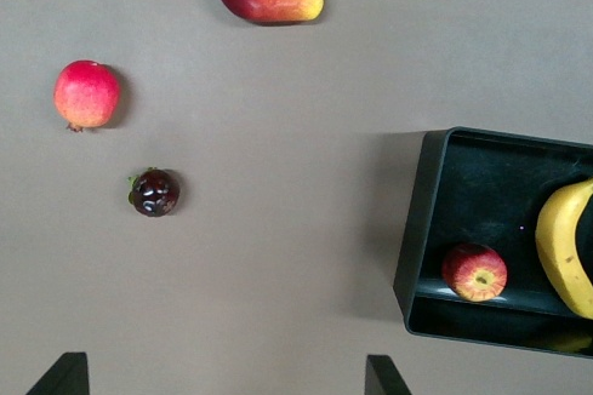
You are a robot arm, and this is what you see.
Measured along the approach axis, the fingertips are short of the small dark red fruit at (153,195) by 415 mm.
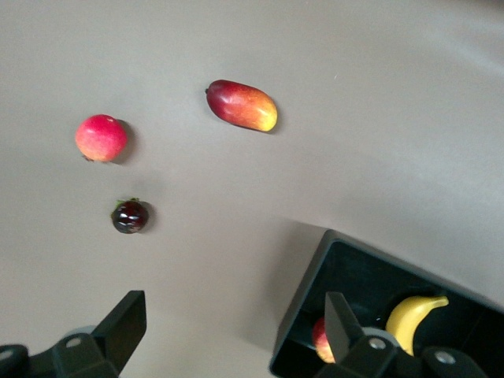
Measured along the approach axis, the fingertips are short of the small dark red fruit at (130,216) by 359 mm.
